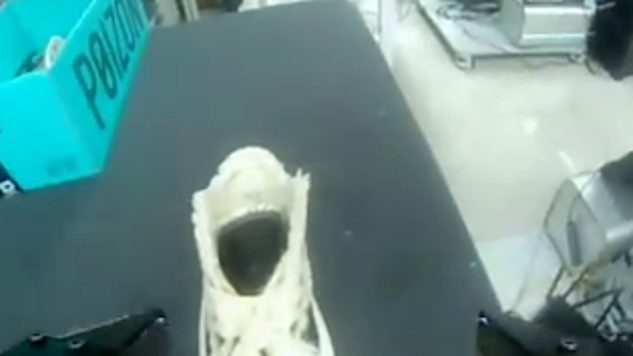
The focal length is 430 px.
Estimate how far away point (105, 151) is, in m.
0.493
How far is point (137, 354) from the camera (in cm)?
8.2
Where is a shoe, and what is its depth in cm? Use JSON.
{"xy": [262, 314], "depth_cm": 25.6}
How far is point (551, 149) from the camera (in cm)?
144.9
